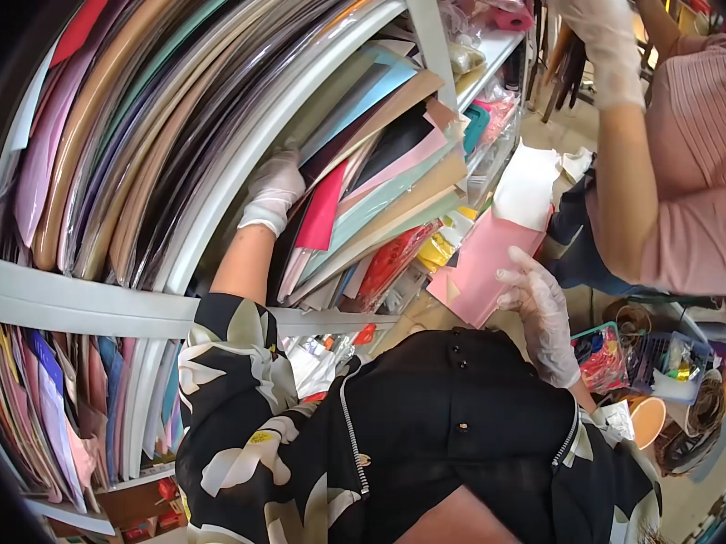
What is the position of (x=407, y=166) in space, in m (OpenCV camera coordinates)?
(0.077, -0.188, 0.463)

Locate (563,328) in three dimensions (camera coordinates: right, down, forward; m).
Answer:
(0.249, 0.072, 0.276)

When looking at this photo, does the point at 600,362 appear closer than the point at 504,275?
No

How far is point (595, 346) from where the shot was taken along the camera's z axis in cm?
80.2

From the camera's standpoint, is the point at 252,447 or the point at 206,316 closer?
the point at 252,447

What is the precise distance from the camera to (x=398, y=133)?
1.492 feet

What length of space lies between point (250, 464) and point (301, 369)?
2.127ft

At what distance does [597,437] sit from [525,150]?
132.5 cm

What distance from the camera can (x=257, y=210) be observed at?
0.336 metres

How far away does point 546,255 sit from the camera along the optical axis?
1.113 m

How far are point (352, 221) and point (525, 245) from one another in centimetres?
96.2

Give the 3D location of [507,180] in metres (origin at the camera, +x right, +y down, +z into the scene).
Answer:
(0.671, -0.434, 1.127)

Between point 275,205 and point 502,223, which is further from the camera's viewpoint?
point 502,223

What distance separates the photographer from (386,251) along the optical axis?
85.4cm

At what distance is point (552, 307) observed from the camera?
0.892 ft

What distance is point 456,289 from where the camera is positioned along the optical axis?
1.243 meters

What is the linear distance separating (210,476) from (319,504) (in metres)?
0.088

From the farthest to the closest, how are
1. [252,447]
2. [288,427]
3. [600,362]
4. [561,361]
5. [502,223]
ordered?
[502,223], [600,362], [561,361], [288,427], [252,447]

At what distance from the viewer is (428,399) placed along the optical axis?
207 mm

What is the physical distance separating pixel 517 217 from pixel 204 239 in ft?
4.037

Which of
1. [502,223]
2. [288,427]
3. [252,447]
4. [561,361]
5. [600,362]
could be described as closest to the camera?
[252,447]

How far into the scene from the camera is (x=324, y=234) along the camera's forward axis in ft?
1.540

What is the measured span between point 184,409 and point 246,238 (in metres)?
0.217
